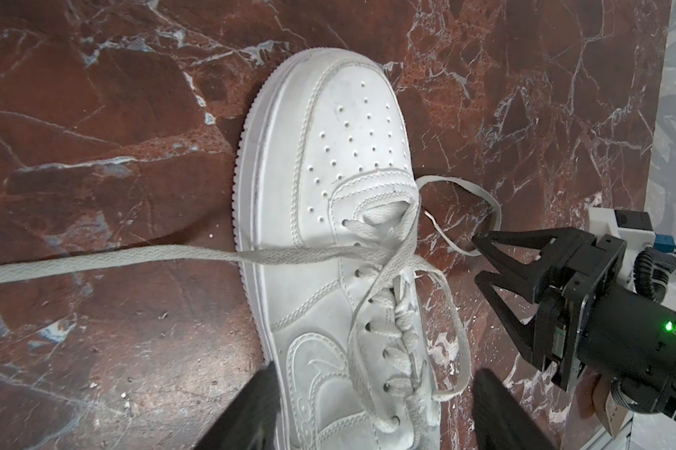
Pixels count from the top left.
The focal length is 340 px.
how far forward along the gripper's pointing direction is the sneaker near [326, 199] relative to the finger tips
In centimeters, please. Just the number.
9.5
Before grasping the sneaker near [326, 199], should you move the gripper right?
No.
